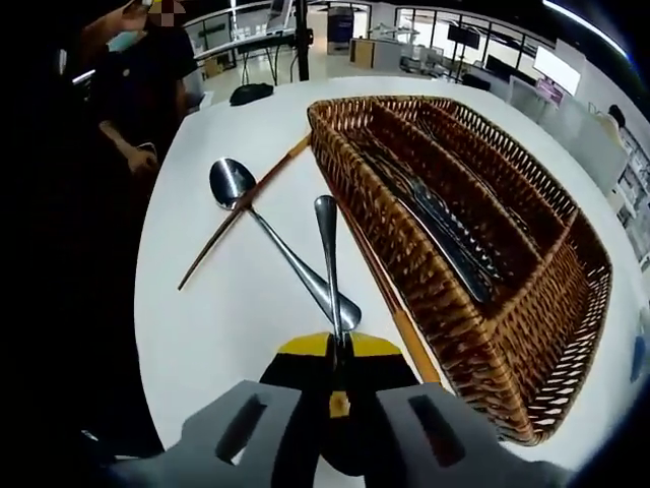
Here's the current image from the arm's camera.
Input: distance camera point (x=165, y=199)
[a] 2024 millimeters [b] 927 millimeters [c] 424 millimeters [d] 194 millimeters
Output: [d]
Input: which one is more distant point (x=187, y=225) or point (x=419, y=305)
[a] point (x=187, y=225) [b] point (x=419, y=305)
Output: [a]
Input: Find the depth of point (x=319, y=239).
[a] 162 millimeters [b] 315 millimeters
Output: [a]
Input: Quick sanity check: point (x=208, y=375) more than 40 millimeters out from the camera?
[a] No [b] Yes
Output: [b]
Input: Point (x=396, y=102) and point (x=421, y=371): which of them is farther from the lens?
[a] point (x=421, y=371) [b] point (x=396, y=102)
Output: [b]
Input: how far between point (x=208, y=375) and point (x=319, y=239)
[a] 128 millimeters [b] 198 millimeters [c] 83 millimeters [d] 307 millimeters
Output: [a]
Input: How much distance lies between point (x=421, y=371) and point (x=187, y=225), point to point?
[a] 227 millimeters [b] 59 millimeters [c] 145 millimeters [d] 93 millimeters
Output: [a]
